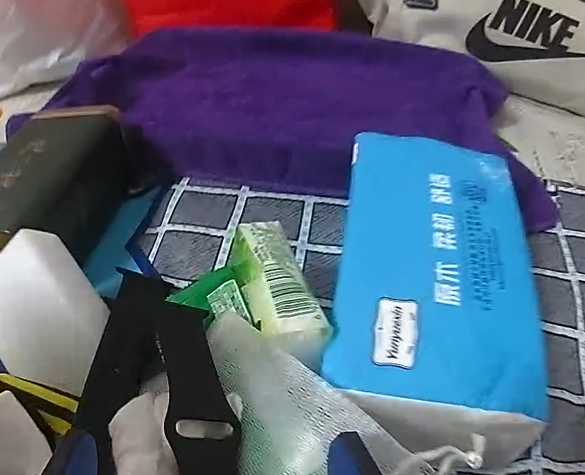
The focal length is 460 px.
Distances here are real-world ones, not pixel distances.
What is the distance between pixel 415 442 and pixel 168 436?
92 mm

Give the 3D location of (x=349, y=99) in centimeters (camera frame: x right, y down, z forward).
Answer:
(5.2, -11.9, 38.1)

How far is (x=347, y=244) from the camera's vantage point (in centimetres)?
19.2

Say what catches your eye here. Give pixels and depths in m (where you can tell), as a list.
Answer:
- black strap (195,411): 0.138 m
- blue tissue pack (432,293): 0.167 m
- white foam block (35,300): 0.172 m
- mesh drawstring bag (284,456)

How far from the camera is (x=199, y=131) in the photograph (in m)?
0.289

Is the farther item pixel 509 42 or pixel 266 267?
pixel 509 42

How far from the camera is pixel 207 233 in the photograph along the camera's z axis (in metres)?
0.271

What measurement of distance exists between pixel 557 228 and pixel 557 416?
136 mm

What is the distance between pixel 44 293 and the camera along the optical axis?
0.566 ft

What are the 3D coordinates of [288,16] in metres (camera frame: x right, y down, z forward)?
(0.004, -0.233, 0.442)

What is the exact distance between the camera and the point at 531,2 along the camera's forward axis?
355mm

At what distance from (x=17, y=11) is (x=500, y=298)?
484mm

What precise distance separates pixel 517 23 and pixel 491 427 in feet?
1.263

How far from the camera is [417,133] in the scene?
34.2 centimetres

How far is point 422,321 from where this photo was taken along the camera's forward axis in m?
0.158

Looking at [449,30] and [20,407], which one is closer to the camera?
[20,407]

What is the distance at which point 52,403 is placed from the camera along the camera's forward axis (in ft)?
0.491

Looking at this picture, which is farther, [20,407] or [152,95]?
[152,95]
